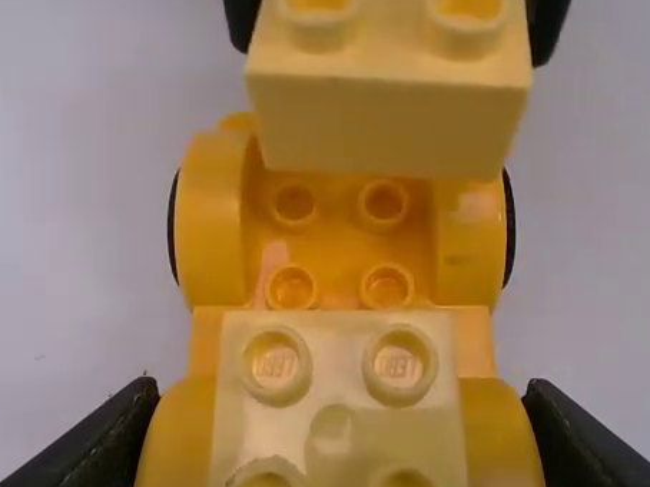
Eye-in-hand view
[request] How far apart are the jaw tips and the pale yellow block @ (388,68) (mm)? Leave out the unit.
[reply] 60
